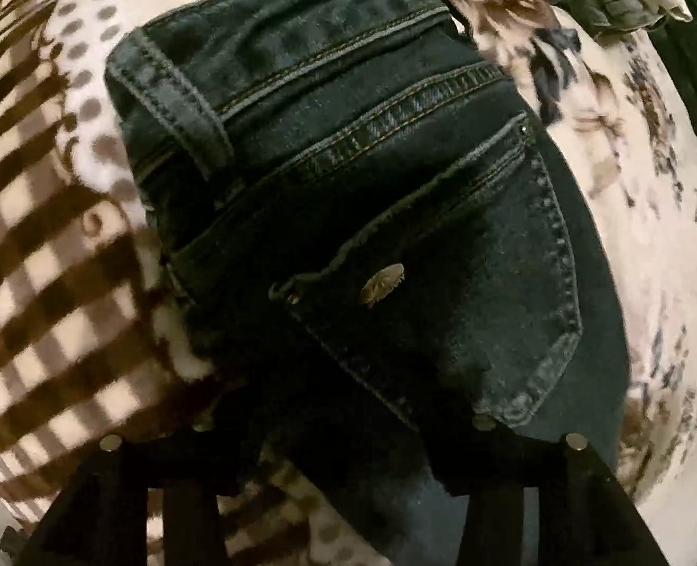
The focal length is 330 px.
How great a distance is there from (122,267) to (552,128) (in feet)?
0.727

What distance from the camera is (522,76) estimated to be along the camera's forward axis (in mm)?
137

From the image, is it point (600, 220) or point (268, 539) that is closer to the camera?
point (268, 539)

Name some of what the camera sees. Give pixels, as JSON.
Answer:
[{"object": "buttoned back pocket", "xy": [471, 295]}, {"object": "patterned blanket", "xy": [18, 258]}]

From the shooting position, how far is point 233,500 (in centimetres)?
11.2

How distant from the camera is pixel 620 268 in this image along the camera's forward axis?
173 millimetres

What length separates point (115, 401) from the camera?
0.097m

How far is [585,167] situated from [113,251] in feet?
0.814

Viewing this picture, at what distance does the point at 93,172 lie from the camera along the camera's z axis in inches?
3.55

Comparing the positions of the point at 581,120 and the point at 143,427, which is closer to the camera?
the point at 143,427

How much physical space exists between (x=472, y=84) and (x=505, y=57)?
84mm

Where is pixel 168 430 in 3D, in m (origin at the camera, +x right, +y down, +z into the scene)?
(-0.071, 0.060, 0.105)

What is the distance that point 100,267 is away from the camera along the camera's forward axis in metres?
0.095

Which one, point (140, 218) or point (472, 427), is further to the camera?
point (140, 218)

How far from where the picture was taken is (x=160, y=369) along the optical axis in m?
0.103

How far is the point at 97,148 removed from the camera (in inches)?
3.53

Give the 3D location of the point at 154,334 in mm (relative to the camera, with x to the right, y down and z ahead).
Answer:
(-71, 19, 103)

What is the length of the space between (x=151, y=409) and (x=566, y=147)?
0.246m
